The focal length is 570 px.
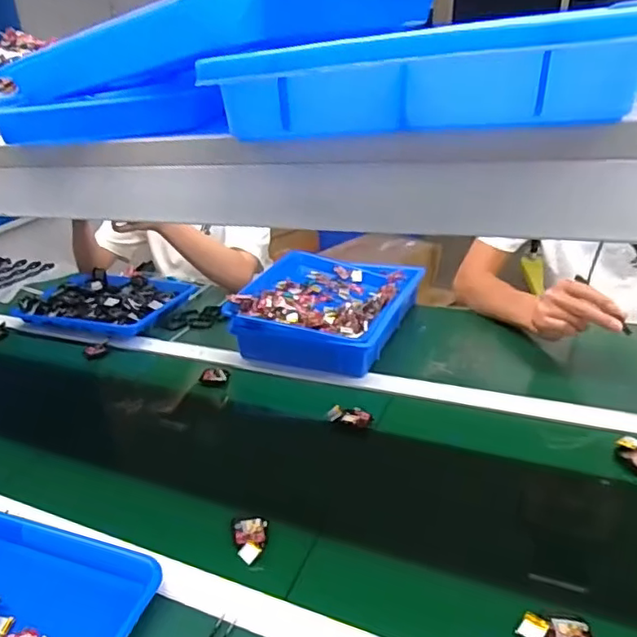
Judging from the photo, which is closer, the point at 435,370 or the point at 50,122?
the point at 50,122

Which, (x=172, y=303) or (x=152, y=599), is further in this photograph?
(x=172, y=303)

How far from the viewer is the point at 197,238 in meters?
1.144

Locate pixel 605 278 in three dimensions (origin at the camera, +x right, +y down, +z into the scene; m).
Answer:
(0.461, -0.057, 1.048)

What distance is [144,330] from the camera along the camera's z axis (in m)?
1.036

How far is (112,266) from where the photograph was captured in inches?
51.93

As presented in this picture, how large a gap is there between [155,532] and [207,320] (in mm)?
416

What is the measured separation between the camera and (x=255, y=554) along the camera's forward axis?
0.565m

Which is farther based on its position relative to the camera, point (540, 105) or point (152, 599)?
point (152, 599)

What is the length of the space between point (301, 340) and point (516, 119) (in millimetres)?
619

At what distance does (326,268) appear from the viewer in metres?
1.131

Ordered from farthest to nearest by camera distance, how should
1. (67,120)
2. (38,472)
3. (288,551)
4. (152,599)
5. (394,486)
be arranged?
1. (394,486)
2. (38,472)
3. (288,551)
4. (152,599)
5. (67,120)

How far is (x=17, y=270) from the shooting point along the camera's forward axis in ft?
4.438

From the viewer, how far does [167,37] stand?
0.338 m

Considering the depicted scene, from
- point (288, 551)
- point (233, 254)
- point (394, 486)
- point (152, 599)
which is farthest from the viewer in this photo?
point (394, 486)

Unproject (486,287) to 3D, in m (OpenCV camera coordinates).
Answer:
(0.272, -0.045, 1.033)

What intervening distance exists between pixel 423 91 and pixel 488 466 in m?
1.083

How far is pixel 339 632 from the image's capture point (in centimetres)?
51.2

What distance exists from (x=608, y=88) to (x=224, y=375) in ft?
2.187

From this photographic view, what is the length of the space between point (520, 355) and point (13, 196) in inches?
31.02

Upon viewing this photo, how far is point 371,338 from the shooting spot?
881mm

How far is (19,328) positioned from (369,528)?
2.960ft

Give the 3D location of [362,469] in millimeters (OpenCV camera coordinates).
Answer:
(94, 357, 1339)
